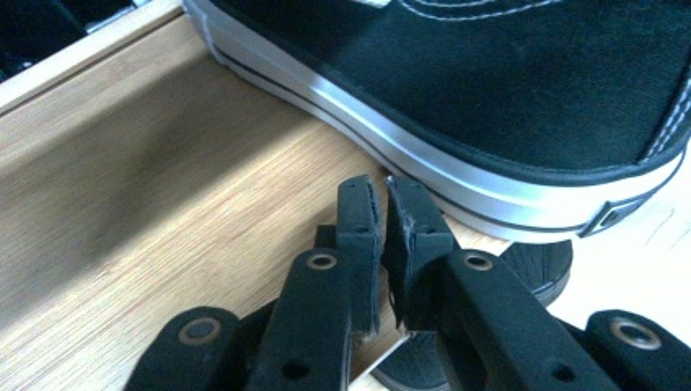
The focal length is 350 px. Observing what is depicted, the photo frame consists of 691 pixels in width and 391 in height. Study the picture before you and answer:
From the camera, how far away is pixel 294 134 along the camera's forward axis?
0.148 metres

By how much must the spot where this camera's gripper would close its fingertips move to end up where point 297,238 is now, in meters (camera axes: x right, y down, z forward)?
(-0.027, 0.009, 0.012)

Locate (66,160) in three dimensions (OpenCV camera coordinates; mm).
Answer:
(-125, -15, 157)

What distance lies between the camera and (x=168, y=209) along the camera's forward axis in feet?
0.450

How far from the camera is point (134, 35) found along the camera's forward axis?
190 mm

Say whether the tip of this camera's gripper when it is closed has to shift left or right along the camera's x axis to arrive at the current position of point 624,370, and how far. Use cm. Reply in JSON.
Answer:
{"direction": "right", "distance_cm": 2.8}

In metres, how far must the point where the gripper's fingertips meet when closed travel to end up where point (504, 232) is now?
0.045

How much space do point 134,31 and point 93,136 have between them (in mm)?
68

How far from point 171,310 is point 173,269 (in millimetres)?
14

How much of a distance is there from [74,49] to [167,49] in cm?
5.3

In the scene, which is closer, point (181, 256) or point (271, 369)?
point (271, 369)

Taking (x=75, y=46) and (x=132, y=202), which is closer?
(x=132, y=202)

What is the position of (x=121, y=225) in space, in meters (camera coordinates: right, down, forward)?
(-0.087, 0.012, 0.137)

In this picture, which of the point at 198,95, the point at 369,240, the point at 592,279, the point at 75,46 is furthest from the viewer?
the point at 592,279

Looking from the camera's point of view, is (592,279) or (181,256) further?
(592,279)

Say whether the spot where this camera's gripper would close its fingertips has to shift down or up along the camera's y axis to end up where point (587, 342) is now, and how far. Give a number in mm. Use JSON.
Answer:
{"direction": "down", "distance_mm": 17}

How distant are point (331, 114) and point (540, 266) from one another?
0.161m

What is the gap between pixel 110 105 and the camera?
0.170 metres

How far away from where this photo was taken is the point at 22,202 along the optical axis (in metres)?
0.149

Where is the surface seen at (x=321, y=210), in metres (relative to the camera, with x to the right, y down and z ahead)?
(-0.008, 0.006, 0.129)

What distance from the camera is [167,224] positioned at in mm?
134

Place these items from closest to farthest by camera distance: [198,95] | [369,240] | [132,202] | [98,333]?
[369,240] < [98,333] < [132,202] < [198,95]

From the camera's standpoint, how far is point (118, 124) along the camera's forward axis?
16.3cm

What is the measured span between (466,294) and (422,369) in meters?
0.172

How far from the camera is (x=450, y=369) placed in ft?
0.228

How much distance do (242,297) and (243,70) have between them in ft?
0.344

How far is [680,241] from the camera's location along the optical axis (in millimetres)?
275
